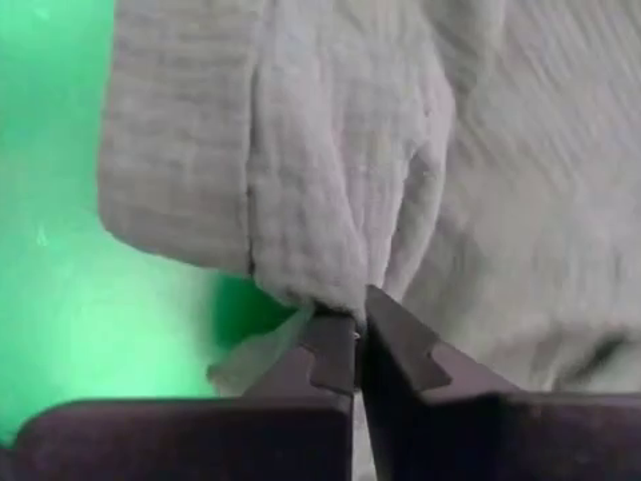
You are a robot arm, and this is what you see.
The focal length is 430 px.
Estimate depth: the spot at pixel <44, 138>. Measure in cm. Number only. 15.8
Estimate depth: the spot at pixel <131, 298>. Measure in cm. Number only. 18.4
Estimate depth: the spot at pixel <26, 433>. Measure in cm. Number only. 3.4
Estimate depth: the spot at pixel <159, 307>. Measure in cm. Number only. 18.9
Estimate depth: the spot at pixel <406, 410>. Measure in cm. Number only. 6.5
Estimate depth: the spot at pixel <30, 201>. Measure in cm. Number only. 16.3
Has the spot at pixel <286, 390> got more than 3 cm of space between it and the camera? yes
